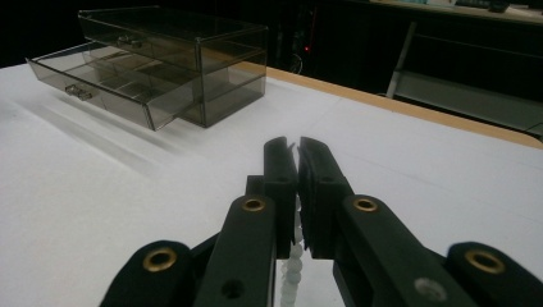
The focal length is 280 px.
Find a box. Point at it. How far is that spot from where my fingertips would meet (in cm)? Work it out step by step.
Where the fingertips would meet: at (293, 169), depth ~ 11.2 cm
Box: at (173, 44), depth ~ 31.0 cm
Ahead = object depth - fingertip depth = 31.0 - 11.2 = 19.8 cm
Right of the fingertips ~ -11.8 cm
Down from the fingertips ~ -12.9 cm
Total distance = sqrt(ahead**2 + right**2 + down**2) = sqrt(19.8**2 + (-11.8)**2 + (-12.9)**2) = 26.4 cm
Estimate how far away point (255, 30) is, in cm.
35.8
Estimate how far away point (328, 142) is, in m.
0.34
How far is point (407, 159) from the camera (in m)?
0.32
